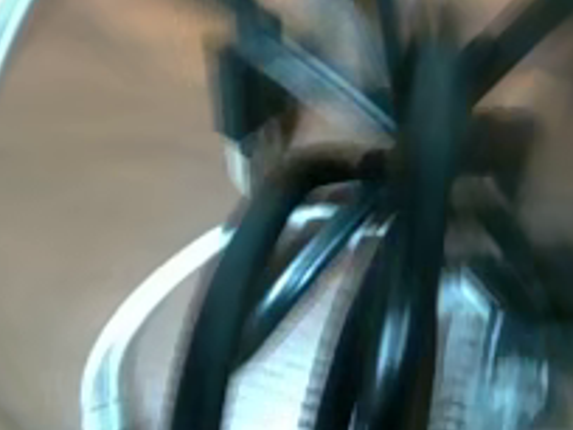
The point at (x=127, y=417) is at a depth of 8.2 inches.
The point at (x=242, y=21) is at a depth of 7.7 inches.
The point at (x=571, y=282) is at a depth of 6.6 inches.
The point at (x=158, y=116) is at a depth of 8.0 inches.
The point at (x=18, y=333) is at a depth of 8.7 inches.
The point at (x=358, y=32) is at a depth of 7.3 inches.
